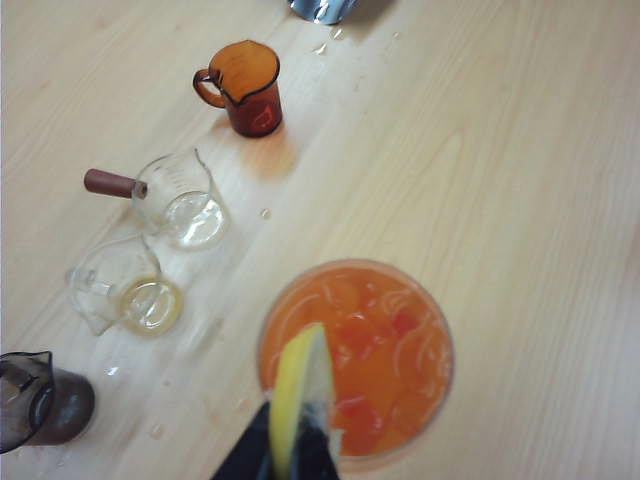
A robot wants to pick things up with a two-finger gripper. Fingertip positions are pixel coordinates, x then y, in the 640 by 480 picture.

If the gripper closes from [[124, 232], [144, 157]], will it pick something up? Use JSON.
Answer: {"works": true}

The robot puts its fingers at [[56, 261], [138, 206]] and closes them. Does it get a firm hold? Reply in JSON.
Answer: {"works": false, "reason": "finger_hits_object"}

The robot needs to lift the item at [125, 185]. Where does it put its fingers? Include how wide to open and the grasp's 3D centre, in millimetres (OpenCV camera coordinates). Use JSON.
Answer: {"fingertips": [[87, 212], [167, 162]], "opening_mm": 76, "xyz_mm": [-168, -45, 382]}

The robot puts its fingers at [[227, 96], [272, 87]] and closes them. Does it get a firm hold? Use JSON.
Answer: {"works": false, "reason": "too_narrow"}

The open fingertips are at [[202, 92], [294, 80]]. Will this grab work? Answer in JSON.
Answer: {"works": true}

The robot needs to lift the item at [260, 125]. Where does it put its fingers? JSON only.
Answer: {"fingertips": [[205, 101], [293, 82]]}

